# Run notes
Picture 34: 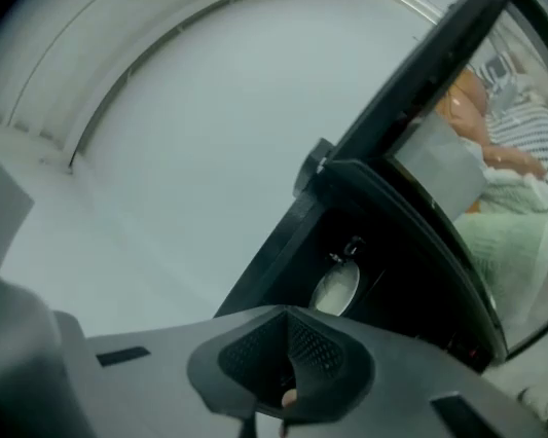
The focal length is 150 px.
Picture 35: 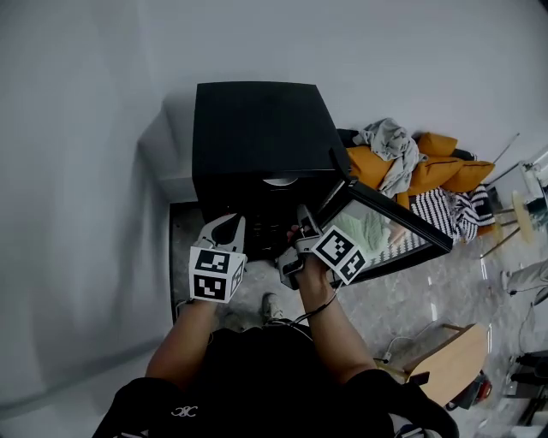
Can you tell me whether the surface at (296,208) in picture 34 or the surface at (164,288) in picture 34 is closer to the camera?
the surface at (296,208) in picture 34

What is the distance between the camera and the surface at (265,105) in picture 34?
63.0cm

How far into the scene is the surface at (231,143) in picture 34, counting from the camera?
64.0cm

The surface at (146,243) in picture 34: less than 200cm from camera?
yes

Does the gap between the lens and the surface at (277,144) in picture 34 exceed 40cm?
yes

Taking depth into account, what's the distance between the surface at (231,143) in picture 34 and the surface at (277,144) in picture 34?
19.4cm

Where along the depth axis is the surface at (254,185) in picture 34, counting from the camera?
63.1cm

